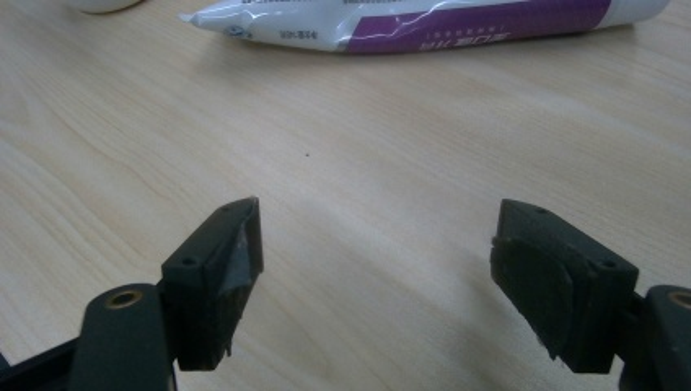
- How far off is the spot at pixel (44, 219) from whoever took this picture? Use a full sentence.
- From the viewpoint of this photo, the spot at pixel (44, 219) is 15.0 cm away.
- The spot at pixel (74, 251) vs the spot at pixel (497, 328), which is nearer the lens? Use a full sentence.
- Between the spot at pixel (497, 328) and the spot at pixel (74, 251), the nearer to the camera turns out to be the spot at pixel (497, 328).
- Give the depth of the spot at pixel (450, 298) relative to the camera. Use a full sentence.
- From where the picture was taken, the spot at pixel (450, 298) is about 11.6 cm away.
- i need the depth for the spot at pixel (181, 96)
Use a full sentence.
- The estimated depth of the spot at pixel (181, 96) from the camera is 17.1 cm.
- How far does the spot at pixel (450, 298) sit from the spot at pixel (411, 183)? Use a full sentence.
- distance from the spot at pixel (411, 183) to the spot at pixel (450, 298) is roughly 4.4 cm
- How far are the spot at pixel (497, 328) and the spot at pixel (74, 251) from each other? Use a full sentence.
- The real-world distance between the spot at pixel (497, 328) and the spot at pixel (74, 251) is approximately 16.0 cm.
